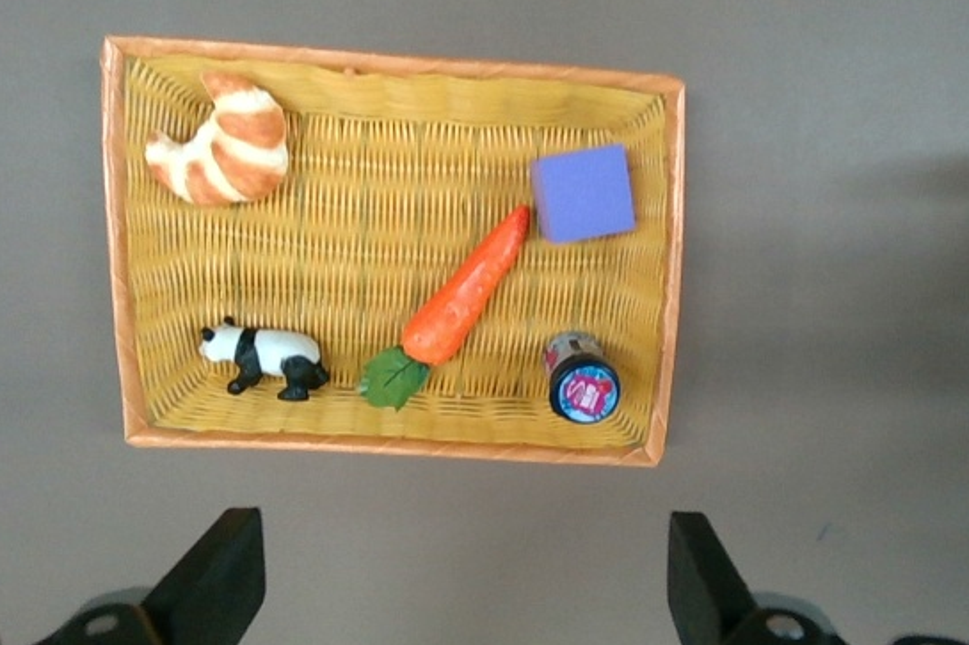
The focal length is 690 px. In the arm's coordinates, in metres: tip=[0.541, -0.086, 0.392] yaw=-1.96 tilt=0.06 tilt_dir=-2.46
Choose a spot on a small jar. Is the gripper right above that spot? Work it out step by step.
Small jar: pixel (584, 381)
Where the gripper would land: (468, 319)
Error right in the picture ≈ 0.078 m
Error up in the picture ≈ -0.037 m
Picture right, in the arm's axes = (cos(yaw), sin(yaw)) = (cos(-1.96), sin(-1.96)) = (-0.379, -0.925)
Picture up, in the arm's axes = (-sin(yaw), cos(yaw)) = (0.925, -0.379)
Move = error right · picture right + error up · picture up = 0.078 · (-0.379, -0.925) + (-0.037) · (0.925, -0.379) = (-0.064, -0.058) m
Target = tip + move = (0.541, -0.086) + (-0.064, -0.058) = (0.477, -0.144) m
Length of the move = √((-0.064)² + (-0.058)²) = 0.086 m
Lined up (within 0.02 m)? 0.086 ≥ 0.02, so no
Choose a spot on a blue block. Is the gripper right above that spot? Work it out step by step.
Blue block: pixel (584, 196)
Where the gripper would land: (468, 319)
Error right in the picture ≈ 0.082 m
Error up in the picture ≈ 0.089 m
Picture right, in the arm's axes = (cos(yaw), sin(yaw)) = (cos(-1.96), sin(-1.96)) = (-0.379, -0.925)
Picture up, in the arm's axes = (-sin(yaw), cos(yaw)) = (0.925, -0.379)
Move = error right · picture right + error up · picture up = 0.082 · (-0.379, -0.925) + 0.089 · (0.925, -0.379) = (0.051, -0.110) m
Target = tip + move = (0.541, -0.086) + (0.051, -0.110) = (0.592, -0.196) m
Length of the move = √(0.051² + (-0.110)²) = 0.121 m
Lined up (within 0.02 m)? 0.121 ≥ 0.02, so no
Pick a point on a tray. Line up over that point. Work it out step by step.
Tray: pixel (415, 150)
Where the gripper would land: (468, 319)
Error right in the picture ≈ -0.037 m
Error up in the picture ≈ 0.127 m
Picture right, in the arm's axes = (cos(yaw), sin(yaw)) = (cos(-1.96), sin(-1.96)) = (-0.379, -0.925)
Picture up, in the arm's axes = (-sin(yaw), cos(yaw)) = (0.925, -0.379)
Move = error right · picture right + error up · picture up = -0.037 · (-0.379, -0.925) + 0.127 · (0.925, -0.379) = (0.131, -0.014) m
Target = tip + move = (0.541, -0.086) + (0.131, -0.014) = (0.672, -0.100) m
Length of the move = √(0.131² + (-0.014)²) = 0.132 m
Lined up before moving (within 0.02 m)? 0.132 ≥ 0.02, so no
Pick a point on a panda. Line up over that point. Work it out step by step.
Panda: pixel (260, 350)
Where the gripper would land: (468, 319)
Error right in the picture ≈ -0.155 m
Error up in the picture ≈ -0.019 m
Picture right, in the arm's axes = (cos(yaw), sin(yaw)) = (cos(-1.96), sin(-1.96)) = (-0.379, -0.925)
Picture up, in the arm's axes = (-sin(yaw), cos(yaw)) = (0.925, -0.379)
Move = error right · picture right + error up · picture up = -0.155 · (-0.379, -0.925) + (-0.019) · (0.925, -0.379) = (0.041, 0.151) m
Target = tip + move = (0.541, -0.086) + (0.041, 0.151) = (0.582, 0.065) m
Length of the move = √(0.041² + 0.151²) = 0.156 m
Lined up before moving (within 0.02 m)? 0.156 ≥ 0.02, so no
